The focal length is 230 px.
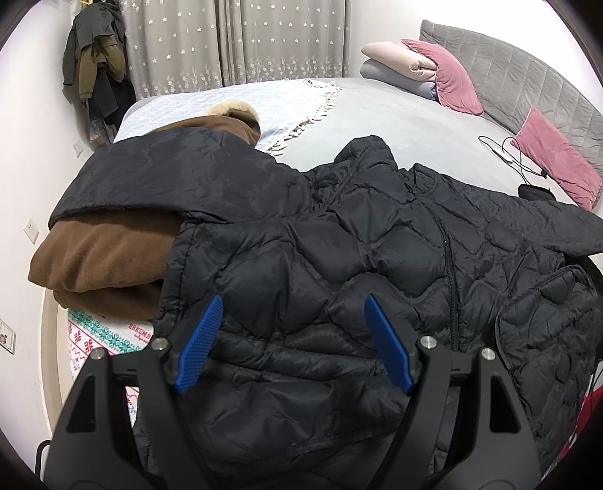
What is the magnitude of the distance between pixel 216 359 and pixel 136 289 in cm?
10.9

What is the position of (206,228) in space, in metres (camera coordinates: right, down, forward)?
(-0.058, -0.006, 0.149)

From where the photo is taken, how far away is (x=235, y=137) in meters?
0.27

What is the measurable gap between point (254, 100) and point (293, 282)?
773 millimetres

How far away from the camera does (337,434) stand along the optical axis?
11.2 cm

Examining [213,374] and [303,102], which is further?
[303,102]

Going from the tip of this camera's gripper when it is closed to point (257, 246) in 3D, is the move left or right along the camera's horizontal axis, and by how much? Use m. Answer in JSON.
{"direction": "left", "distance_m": 0.025}

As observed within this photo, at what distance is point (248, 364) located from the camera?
141 millimetres

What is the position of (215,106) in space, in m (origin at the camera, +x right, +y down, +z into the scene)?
(-0.138, -0.235, 0.350)

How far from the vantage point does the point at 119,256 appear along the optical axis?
149 millimetres

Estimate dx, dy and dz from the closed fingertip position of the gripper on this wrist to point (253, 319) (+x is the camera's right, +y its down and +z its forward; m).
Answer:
(-0.026, 0.021, 0.018)

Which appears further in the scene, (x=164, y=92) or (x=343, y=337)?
(x=164, y=92)

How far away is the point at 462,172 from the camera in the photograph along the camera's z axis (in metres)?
0.44

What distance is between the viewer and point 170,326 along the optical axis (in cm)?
13.0

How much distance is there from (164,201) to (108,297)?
4.90 inches

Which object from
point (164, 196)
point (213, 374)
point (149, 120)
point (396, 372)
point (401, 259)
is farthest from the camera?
point (149, 120)

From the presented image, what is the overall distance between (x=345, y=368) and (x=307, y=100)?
32.23 inches

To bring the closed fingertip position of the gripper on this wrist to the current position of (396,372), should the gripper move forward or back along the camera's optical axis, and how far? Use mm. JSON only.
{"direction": "back", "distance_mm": 64}

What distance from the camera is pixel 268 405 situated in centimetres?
11.3

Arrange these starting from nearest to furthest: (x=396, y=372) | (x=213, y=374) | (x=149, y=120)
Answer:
(x=396, y=372), (x=213, y=374), (x=149, y=120)

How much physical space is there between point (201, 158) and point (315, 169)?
19.5 centimetres

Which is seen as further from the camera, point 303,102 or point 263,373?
point 303,102

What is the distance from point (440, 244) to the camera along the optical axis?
0.685 feet

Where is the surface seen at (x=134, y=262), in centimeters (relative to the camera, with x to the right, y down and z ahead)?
(-12.5, 2.0, 15.2)

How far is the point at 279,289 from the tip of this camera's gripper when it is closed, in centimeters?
2.7

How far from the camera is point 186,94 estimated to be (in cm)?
85.5

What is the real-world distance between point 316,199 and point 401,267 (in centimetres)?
13.1
